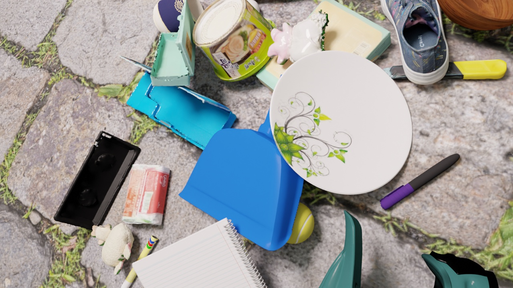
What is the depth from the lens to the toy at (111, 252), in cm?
69.0
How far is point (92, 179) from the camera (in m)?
0.713
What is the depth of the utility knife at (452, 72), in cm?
57.5
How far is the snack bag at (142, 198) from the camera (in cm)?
70.8
